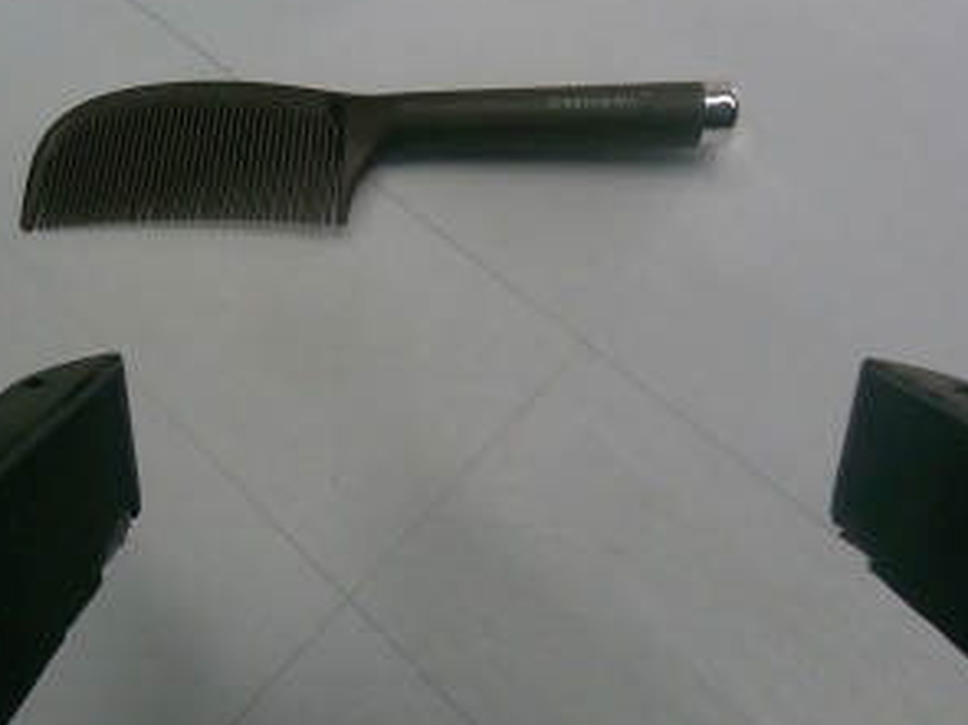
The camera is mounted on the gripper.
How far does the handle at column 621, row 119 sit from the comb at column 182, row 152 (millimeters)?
I'd say 135 mm.
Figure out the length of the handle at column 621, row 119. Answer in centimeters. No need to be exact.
My estimate is 10 cm.
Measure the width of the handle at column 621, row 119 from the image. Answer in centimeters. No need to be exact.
Just about 2 cm.
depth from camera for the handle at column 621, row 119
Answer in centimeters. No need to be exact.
Roughly 21 cm.
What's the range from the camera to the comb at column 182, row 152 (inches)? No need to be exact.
The depth is 9 in.
